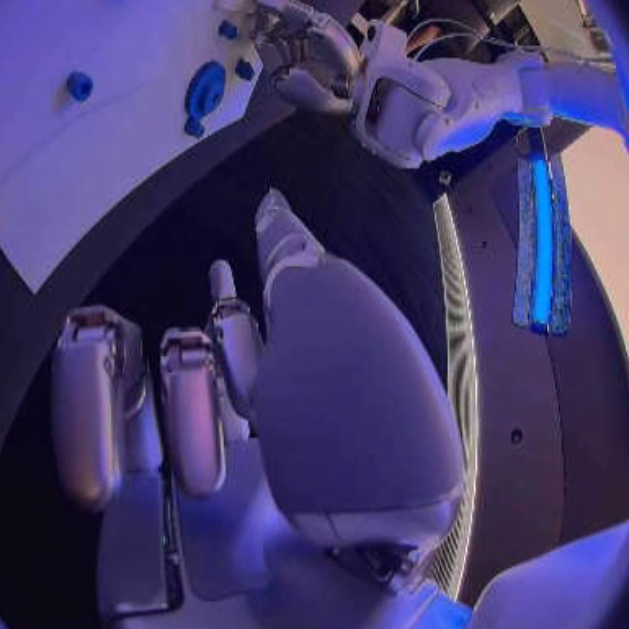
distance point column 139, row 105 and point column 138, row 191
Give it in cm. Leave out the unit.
11.9
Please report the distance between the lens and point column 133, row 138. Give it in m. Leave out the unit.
0.137
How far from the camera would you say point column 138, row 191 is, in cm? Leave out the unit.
20.8
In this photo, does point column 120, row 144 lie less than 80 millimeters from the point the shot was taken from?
No.
